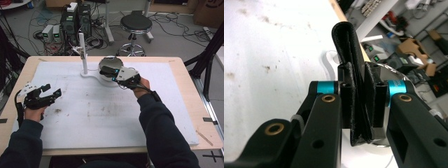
**Question:** Guess how far the surface at (239, 93) is from the lens. Give it in cm. Roughly is fine.
**Answer:** Roughly 20 cm.

**Question:** If I drew a straight line from the surface at (409, 25) to the black flat wallet-like case at (348, 45), how long would it be, in cm? Roughly is fine.
**Answer:** 340 cm

**Question:** From where the camera sits, does the surface at (235, 150) lie nearer than the black flat wallet-like case at (348, 45)? (yes/no)
**Answer:** No.

**Question:** Find the distance between the surface at (257, 111) and the surface at (377, 54). Give it in cm. Roughly is fine.
**Answer:** The distance is about 168 cm.

**Question:** Estimate the distance from the camera to the surface at (308, 41). Give it in cm. Roughly is fine.
**Answer:** It's roughly 34 cm from the lens.

**Question:** does the surface at (377, 54) exceed 85 cm in distance from the camera
(yes/no)
**Answer:** Yes.

**Question:** For this image, determine the depth of the surface at (409, 25). Give it in cm. Roughly is fine.
**Answer:** That's 296 cm.

